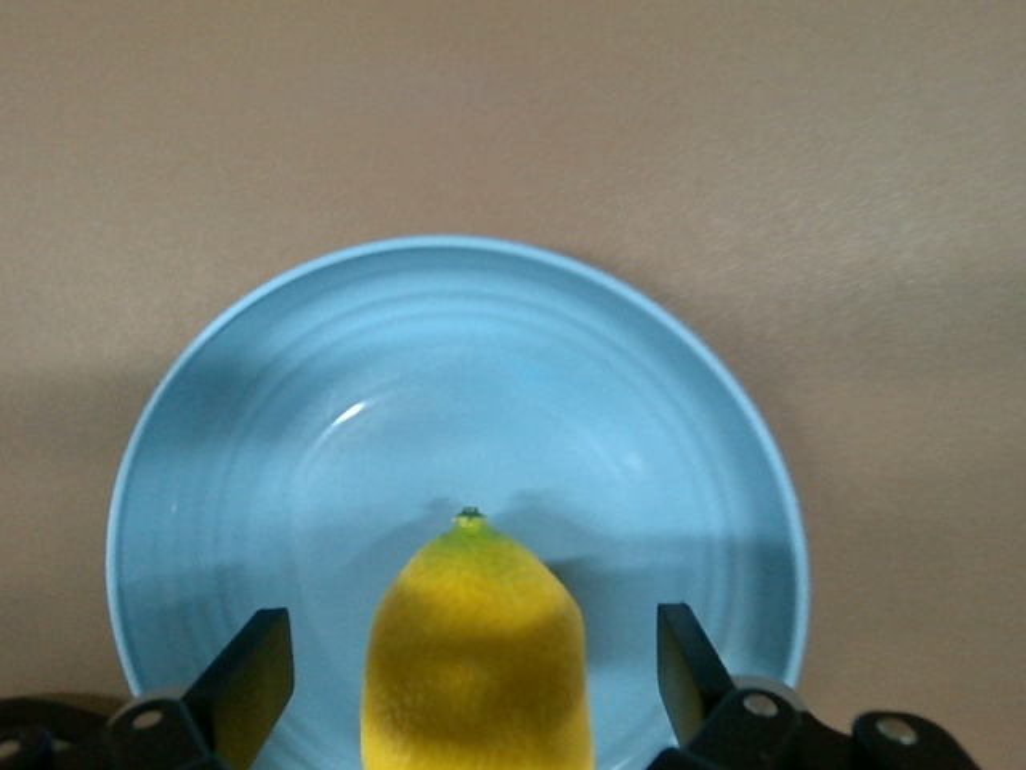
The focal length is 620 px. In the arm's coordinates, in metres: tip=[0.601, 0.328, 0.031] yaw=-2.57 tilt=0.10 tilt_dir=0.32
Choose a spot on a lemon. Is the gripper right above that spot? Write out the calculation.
Lemon: at (475, 653)
Spot straight below the gripper: (476, 613)
Gap right in the picture ≈ 0.003 m
Gap up in the picture ≈ 0.001 m
Picture right, in the arm's axes = (cos(yaw), sin(yaw)) = (cos(-2.57), sin(-2.57)) = (-0.841, -0.541)
Picture up, in the arm's axes = (-sin(yaw), cos(yaw)) = (0.541, -0.841)
Move = gap right · picture right + gap up · picture up = 0.003 · (-0.841, -0.541) + 0.001 · (0.541, -0.841) = (-0.002, -0.002) m
Goal = tip + move = (0.601, 0.328) + (-0.002, -0.002) = (0.599, 0.326) m
Length of the move = √((-0.002)² + (-0.002)²) = 0.003 m
Lined up (within 0.02 m)? 0.003 < 0.02, so yes
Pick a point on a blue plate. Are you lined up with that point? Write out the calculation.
Blue plate: at (407, 380)
Spot straight below the gripper: (476, 613)
Gap right in the picture ≈ -0.023 m
Gap up in the picture ≈ 0.060 m
Picture right, in the arm's axes = (cos(yaw), sin(yaw)) = (cos(-2.57), sin(-2.57)) = (-0.841, -0.541)
Picture up, in the arm's axes = (-sin(yaw), cos(yaw)) = (0.541, -0.841)
Move = gap right · picture right + gap up · picture up = -0.023 · (-0.841, -0.541) + 0.060 · (0.541, -0.841) = (0.052, -0.038) m
Goal = tip + move = (0.601, 0.328) + (0.052, -0.038) = (0.653, 0.290) m
Length of the move = √(0.052² + (-0.038)²) = 0.064 m
Lined up (within 0.02 m)? 0.064 ≥ 0.02, so no
